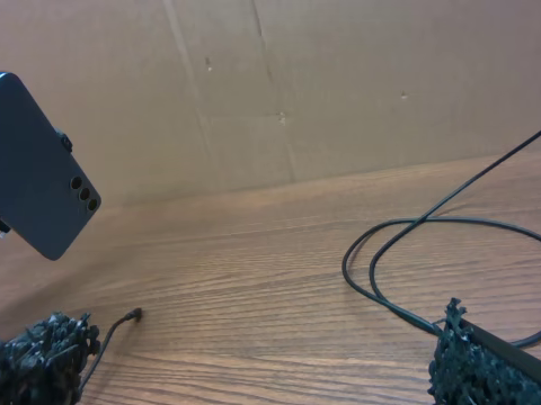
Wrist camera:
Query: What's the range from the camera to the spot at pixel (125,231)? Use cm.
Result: 65.2
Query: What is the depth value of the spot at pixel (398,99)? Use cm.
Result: 55.7
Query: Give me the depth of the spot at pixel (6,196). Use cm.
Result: 26.3
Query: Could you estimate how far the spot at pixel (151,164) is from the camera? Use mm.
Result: 715
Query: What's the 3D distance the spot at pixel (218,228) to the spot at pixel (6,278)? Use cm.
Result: 37.9
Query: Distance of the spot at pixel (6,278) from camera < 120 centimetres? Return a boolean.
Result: true
